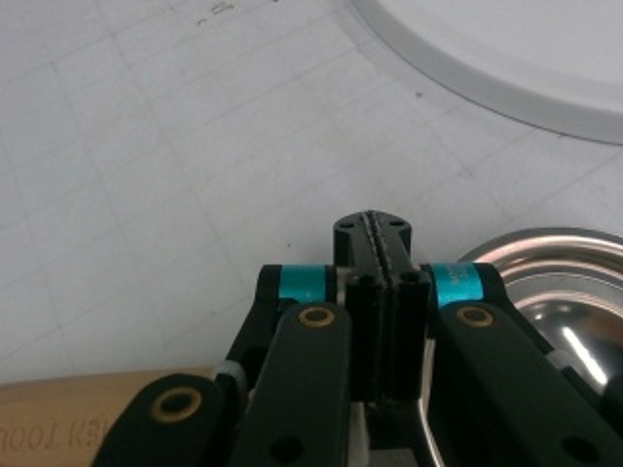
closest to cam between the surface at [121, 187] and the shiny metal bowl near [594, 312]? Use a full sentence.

The surface at [121, 187] and the shiny metal bowl near [594, 312] differ in depth, and the closer of them is the shiny metal bowl near [594, 312].

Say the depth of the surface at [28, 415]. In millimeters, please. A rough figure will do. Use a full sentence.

By my estimate, the surface at [28, 415] is 82 millimeters from the camera.

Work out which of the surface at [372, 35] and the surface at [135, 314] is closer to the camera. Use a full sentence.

Of the surface at [372, 35] and the surface at [135, 314], the lower depth value goes to the surface at [135, 314].

